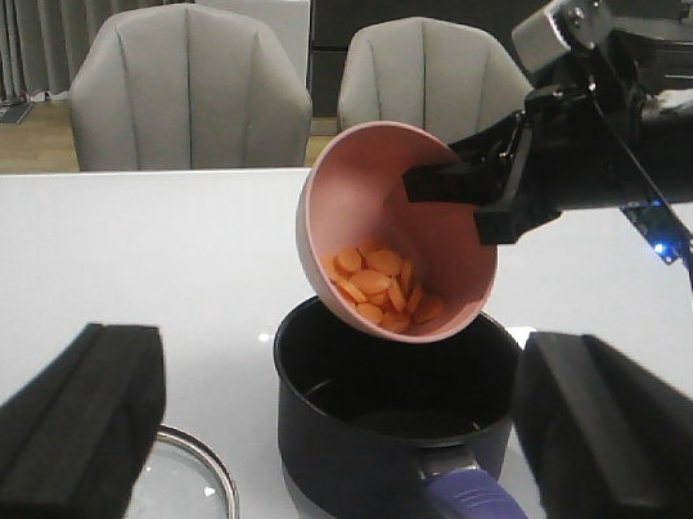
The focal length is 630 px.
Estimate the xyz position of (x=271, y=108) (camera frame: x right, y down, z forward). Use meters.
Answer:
(-0.159, -0.323, 1.328)

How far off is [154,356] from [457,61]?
4.741 feet

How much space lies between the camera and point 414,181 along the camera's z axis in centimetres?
40.6

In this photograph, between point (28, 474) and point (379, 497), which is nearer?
point (28, 474)

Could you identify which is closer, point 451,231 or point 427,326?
point 427,326

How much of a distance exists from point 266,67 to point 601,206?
3.585 feet

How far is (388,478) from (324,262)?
0.433ft

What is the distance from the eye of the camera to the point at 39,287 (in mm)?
629

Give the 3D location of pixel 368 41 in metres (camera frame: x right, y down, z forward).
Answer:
(0.049, -0.485, 1.383)

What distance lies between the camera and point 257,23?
1.36 m

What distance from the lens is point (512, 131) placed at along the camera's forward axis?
37.8 cm

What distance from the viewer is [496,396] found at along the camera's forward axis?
1.529 feet

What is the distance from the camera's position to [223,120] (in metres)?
1.37

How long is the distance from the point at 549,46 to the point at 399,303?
171 mm

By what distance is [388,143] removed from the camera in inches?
15.76

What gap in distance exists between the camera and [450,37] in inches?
56.61

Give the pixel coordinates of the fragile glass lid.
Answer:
(188, 510)

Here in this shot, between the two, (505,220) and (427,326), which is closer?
(505,220)
